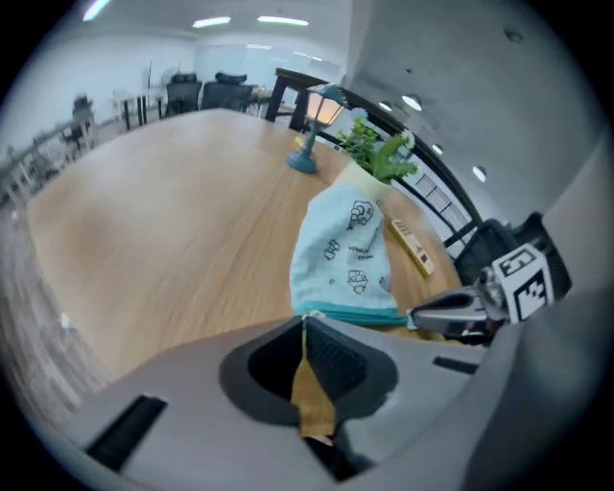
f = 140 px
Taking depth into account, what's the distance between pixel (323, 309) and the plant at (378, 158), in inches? 10.4
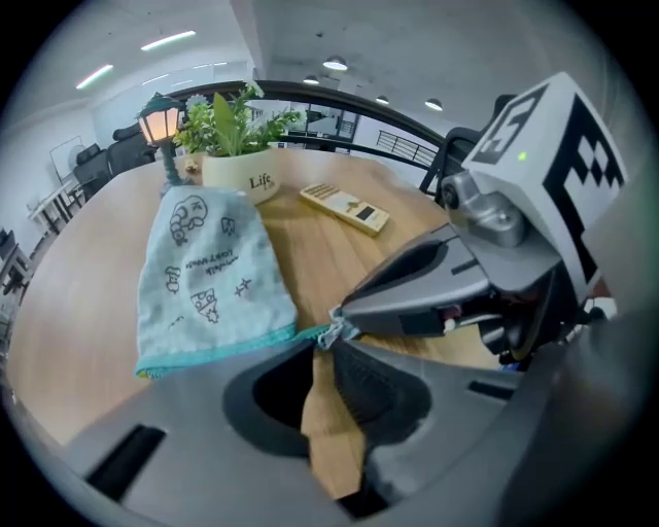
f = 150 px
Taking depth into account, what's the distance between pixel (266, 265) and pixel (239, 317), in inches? 2.0
